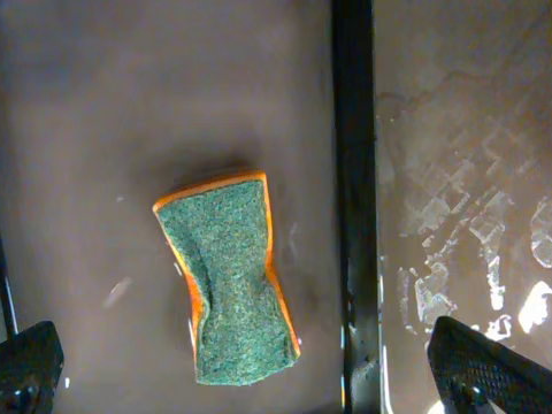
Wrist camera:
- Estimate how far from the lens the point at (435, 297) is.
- It's about 21.4 cm away.
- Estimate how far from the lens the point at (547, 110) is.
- It's about 20.8 cm away.
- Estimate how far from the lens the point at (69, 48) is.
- It's about 17.2 cm away.
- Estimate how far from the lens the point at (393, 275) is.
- It's about 20.9 cm away.
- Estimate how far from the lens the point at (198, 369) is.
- It's about 17.6 cm away.
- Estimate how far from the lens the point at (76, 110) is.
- It's about 17.6 cm away.
